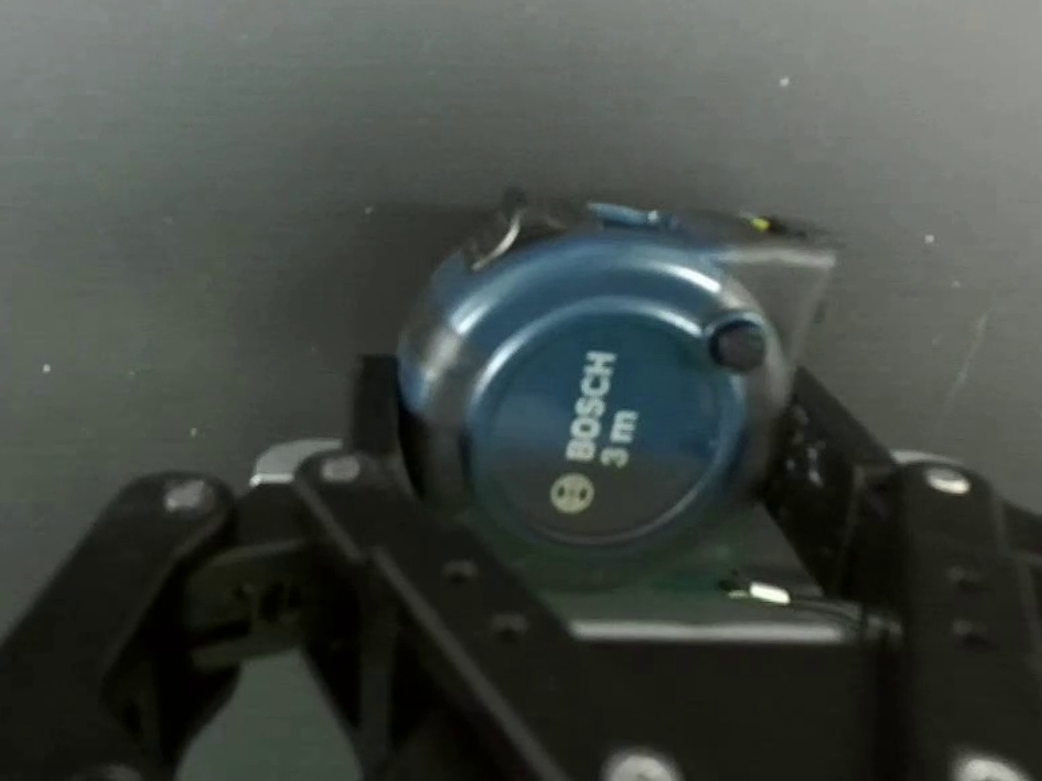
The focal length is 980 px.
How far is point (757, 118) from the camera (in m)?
0.168
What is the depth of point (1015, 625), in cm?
9.0
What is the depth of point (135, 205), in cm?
17.1
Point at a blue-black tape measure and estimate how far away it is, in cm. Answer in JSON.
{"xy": [614, 317], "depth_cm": 14.6}
